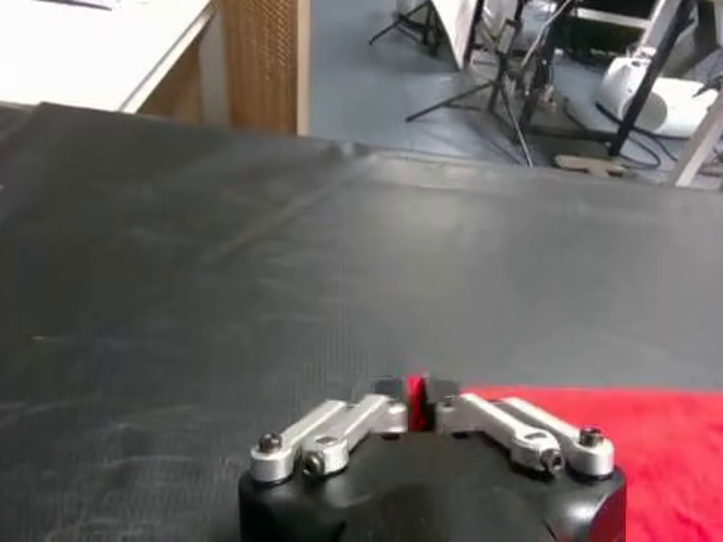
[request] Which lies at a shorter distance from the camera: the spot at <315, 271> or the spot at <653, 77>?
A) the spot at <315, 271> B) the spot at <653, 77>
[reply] A
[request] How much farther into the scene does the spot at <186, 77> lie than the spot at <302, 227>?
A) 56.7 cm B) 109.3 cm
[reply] A
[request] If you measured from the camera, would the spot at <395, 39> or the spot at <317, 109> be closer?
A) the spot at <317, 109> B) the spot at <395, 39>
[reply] A
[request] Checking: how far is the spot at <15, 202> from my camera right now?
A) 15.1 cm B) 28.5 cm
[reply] B
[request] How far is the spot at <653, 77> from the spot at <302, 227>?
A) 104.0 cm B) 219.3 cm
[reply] B
